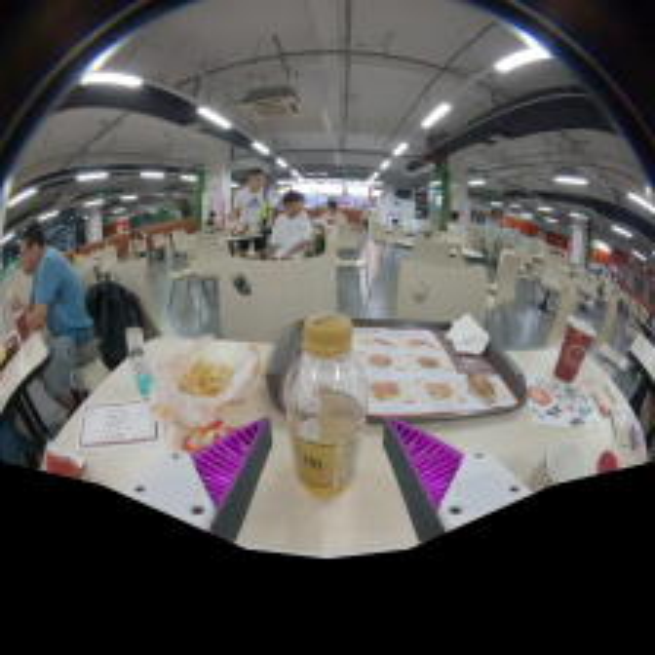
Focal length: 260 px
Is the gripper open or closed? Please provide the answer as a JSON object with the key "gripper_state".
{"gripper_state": "open"}

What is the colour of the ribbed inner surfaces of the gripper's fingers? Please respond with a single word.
Purple

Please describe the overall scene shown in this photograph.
The photograph shows a large indoor dining area with many pale tables and chairs, lit by long ceiling lights, with several people in the background. In the foreground, a gripper is positioned at a table that holds a bottle, a tray, some food in a wrapper, and cups.

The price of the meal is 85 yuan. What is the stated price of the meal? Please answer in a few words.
85 yuan

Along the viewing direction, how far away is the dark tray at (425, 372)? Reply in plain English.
The distance between the lens and the dark tray at (425, 372) is 400 mm.

